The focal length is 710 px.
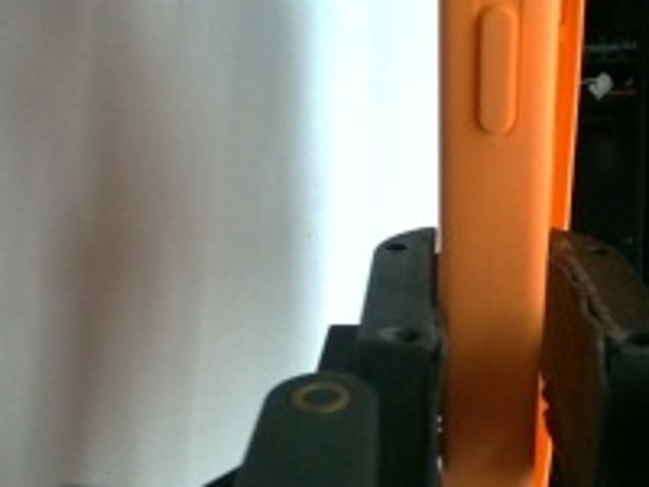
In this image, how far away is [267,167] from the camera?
203mm

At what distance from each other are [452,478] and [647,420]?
0.026m

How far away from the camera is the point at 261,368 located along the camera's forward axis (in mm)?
203

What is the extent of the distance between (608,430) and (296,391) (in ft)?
0.107

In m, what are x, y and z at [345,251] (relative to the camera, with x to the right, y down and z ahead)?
(0.008, 0.003, 0.252)

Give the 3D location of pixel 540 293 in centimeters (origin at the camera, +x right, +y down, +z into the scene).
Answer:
(2.5, 0.6, 8.0)

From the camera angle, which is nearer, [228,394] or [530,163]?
[530,163]

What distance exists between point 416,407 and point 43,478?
90 millimetres

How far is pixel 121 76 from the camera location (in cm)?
15.2

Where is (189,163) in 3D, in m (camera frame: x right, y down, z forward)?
(-0.031, -0.019, 0.173)

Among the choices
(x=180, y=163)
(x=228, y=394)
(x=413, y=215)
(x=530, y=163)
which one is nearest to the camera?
(x=530, y=163)

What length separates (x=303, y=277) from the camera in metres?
0.225

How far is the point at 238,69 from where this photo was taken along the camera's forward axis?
0.623 ft

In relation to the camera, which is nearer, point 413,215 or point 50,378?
point 50,378

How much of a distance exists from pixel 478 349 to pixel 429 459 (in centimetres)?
1.4

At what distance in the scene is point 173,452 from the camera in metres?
0.170

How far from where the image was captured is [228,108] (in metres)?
0.186

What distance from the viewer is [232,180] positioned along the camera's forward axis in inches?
7.41

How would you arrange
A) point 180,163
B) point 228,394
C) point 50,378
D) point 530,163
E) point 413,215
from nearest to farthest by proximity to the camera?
point 530,163
point 50,378
point 180,163
point 228,394
point 413,215

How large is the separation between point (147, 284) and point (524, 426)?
0.330 ft

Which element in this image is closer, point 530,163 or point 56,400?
point 530,163

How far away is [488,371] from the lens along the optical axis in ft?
0.269

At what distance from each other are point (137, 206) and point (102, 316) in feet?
0.081
